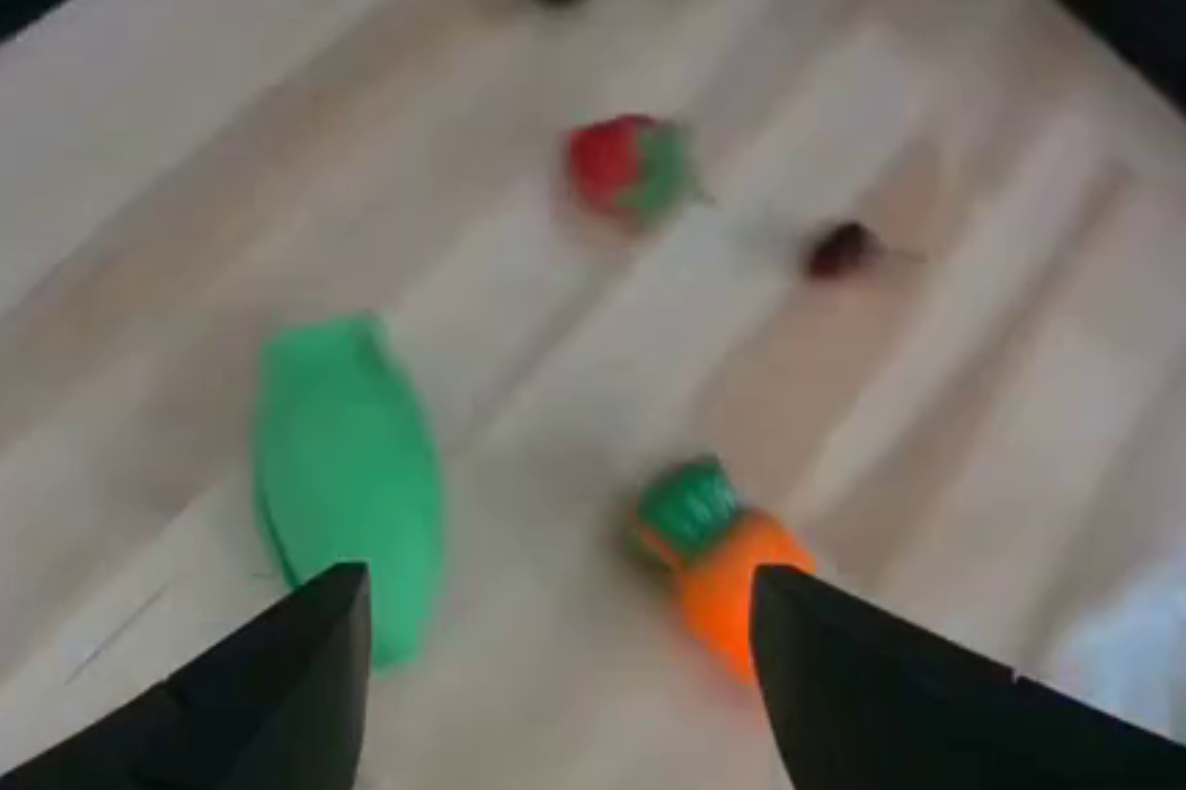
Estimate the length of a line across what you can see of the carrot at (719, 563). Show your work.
Actual size ≈ 3.5 cm
Edges: (679, 604), (769, 514)
Size in pixels = √((769 − 679)² + (604 − 514)²) = 127 px
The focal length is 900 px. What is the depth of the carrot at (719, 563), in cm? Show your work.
Distance from the camera = focal length × actual size ÷ size in pixels = 900 × 3.5 ÷ 127 = 24.8 cm
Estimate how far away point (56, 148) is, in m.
0.256
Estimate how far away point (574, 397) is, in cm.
27.8
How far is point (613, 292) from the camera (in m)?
0.290
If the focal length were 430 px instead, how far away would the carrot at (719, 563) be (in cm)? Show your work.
Distance from the camera = focal length × actual size ÷ size in pixels = 430 × 3.5 ÷ 127 = 11.9 cm
